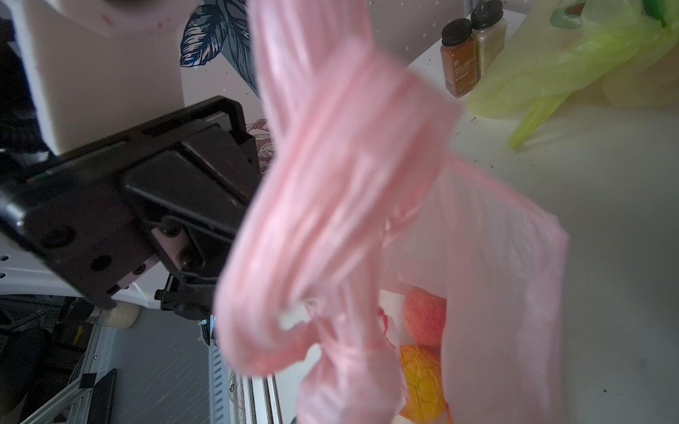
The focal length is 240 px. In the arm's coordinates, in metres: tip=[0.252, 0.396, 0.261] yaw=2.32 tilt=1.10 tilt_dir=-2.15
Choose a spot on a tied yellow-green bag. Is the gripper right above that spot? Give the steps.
Tied yellow-green bag: at (578, 41)
Going straight down, the gripper lands at: (431, 367)
Offset right in the image: about 0.203 m
Offset up in the image: about 0.240 m
Image right, in the arm's axes = (cos(yaw), sin(yaw)) = (cos(2.32), sin(2.32)) = (-0.681, 0.732)
Image up, in the arm's axes = (-sin(yaw), cos(yaw)) = (-0.732, -0.681)
Move = offset right * image right + offset up * image up = 0.203 * (-0.681, 0.732) + 0.240 * (-0.732, -0.681) = (-0.314, -0.015) m
New position = tip + move = (0.252, 0.396) + (-0.314, -0.015) = (-0.062, 0.381) m
Distance to move = sqrt((-0.314)^2 + (-0.015)^2) = 0.314 m
Lined up (within 0.02 m)? 0.314 >= 0.02, so no
